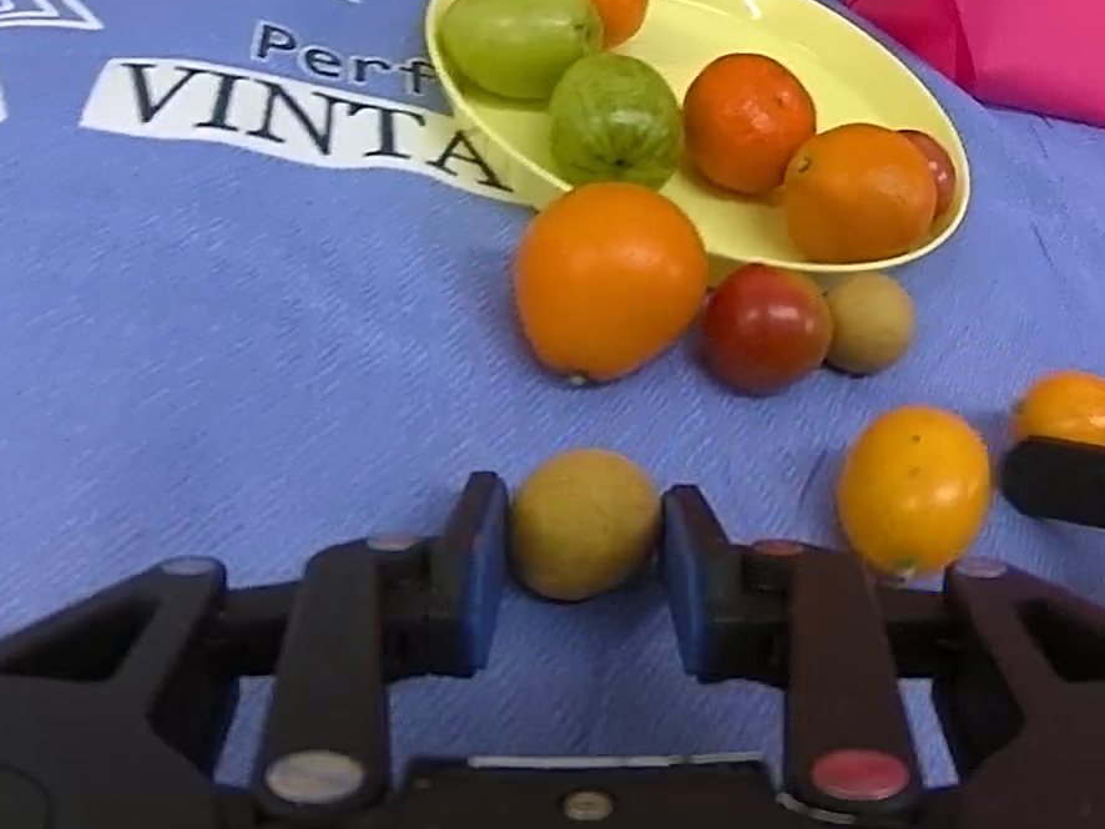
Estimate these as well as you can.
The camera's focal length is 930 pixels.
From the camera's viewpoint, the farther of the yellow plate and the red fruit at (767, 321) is the yellow plate.
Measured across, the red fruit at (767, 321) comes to 30 mm.
